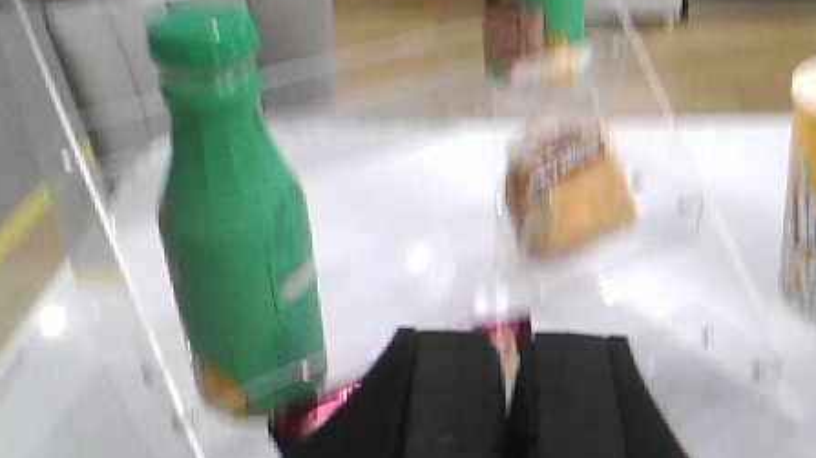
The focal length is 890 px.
Q: Looking at the green bottle at (232,214), how wide is it? Use mm. Roughly is fine.
A: To fit around the green bottle at (232,214), the fingers should spread 62 millimetres.
Q: how long the green bottle at (232,214) in real life
Use mm. Roughly is fine.
A: The overall length of the green bottle at (232,214) works out to 191 millimetres.
Q: How far into the scene is the green bottle at (232,214), counting from the camera? Use mm. Roughly is fine.
A: Seen from the camera, the green bottle at (232,214) lies at a depth of 388 millimetres.
